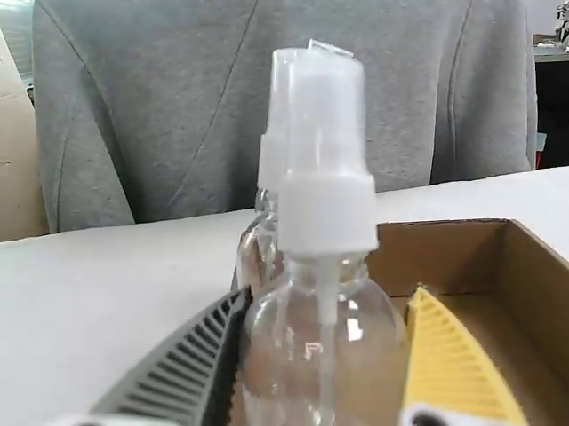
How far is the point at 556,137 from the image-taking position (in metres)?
1.527

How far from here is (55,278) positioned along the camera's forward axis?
33.0 cm

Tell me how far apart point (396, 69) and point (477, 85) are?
0.362 ft

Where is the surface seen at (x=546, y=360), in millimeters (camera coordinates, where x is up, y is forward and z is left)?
(-77, 208, -135)

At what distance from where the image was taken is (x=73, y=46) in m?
0.353

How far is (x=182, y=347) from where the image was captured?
0.310 ft

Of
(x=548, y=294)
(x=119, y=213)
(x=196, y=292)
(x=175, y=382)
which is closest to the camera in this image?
(x=175, y=382)

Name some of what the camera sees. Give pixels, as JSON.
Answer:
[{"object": "clear plastic spray-topped bottle", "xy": [320, 356]}]

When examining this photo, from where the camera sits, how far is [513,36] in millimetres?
415

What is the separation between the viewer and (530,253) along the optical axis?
0.721 ft

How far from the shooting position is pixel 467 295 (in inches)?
10.19

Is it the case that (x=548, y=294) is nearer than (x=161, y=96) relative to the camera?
Yes

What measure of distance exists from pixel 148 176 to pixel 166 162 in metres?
0.024

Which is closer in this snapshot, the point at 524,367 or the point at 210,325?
the point at 210,325

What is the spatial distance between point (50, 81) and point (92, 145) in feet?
0.213

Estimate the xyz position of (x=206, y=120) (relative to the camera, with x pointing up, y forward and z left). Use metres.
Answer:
(0.091, 0.391, 0.077)

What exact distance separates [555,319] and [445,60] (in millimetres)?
295

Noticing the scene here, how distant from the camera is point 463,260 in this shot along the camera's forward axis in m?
0.250
